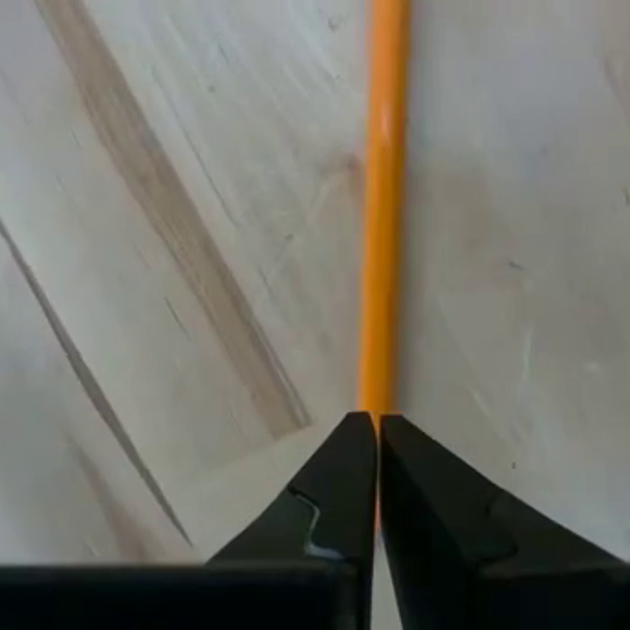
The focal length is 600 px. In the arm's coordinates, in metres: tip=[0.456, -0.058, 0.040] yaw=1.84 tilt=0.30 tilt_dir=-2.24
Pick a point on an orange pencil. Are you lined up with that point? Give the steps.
Orange pencil: pixel (370, 385)
Going straight down, the gripper lands at: (385, 408)
Offset right in the image ≈ -0.003 m
Offset up in the image ≈ 0.006 m
Image right, in the arm's axes = (cos(yaw), sin(yaw)) = (cos(1.84), sin(1.84)) = (-0.266, 0.964)
Image up, in the arm's axes = (-sin(yaw), cos(yaw)) = (-0.964, -0.266)
Move = offset right · image right + offset up · image up = -0.003 · (-0.266, 0.964) + 0.006 · (-0.964, -0.266) = (-0.005, -0.004) m
Goal = tip + move = (0.456, -0.058) + (-0.005, -0.004) = (0.451, -0.062) m
Length of the move = √((-0.005)² + (-0.004)²) = 0.006 m
Lined up (within 0.02 m)? 0.006 < 0.02, so yes
